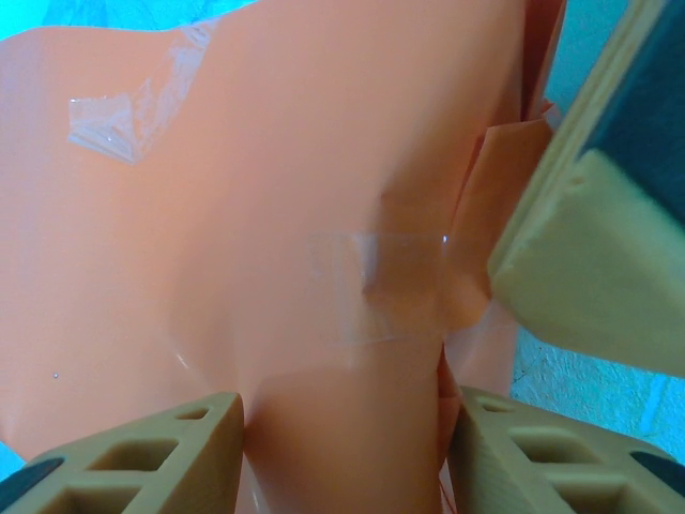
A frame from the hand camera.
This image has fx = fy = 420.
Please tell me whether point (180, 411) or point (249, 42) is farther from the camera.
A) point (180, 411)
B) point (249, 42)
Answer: B
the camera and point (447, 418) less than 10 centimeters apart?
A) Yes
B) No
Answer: A
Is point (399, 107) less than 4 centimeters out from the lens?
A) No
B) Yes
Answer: A
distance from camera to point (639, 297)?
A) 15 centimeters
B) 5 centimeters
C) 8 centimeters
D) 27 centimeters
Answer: B
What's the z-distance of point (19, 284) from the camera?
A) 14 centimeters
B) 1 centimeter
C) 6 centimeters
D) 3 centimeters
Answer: A
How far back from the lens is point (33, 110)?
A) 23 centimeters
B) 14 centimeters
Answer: B
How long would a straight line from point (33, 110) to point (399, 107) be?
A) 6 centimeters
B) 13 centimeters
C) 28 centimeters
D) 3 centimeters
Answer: B
